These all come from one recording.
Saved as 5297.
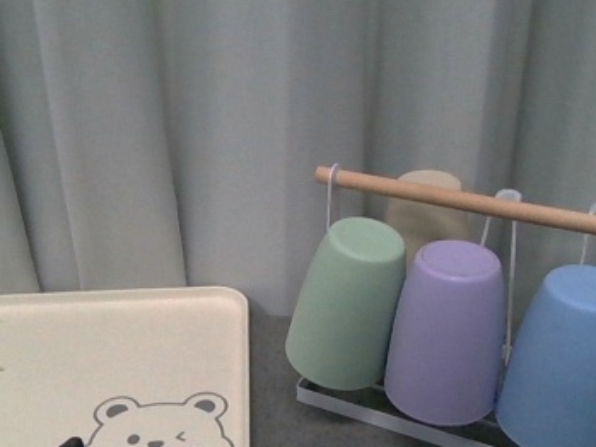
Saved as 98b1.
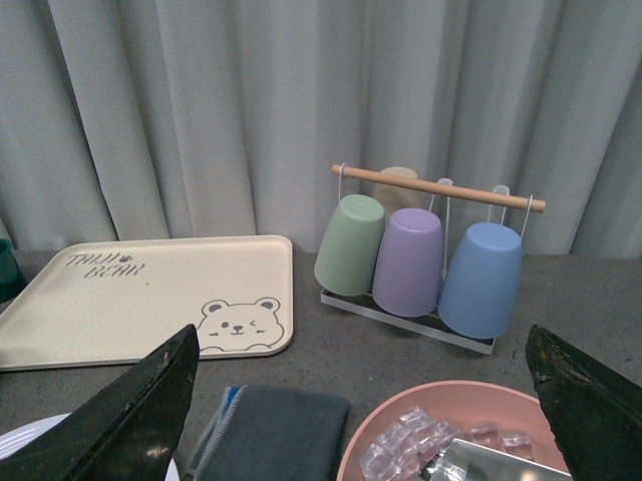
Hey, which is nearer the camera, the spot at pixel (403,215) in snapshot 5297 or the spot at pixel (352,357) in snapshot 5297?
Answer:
The spot at pixel (352,357) in snapshot 5297
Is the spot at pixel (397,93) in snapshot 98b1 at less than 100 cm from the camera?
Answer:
Yes
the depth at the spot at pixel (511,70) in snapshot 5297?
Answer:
58.7 cm
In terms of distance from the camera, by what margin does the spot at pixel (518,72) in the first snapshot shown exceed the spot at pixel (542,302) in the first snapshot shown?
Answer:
19.1 cm
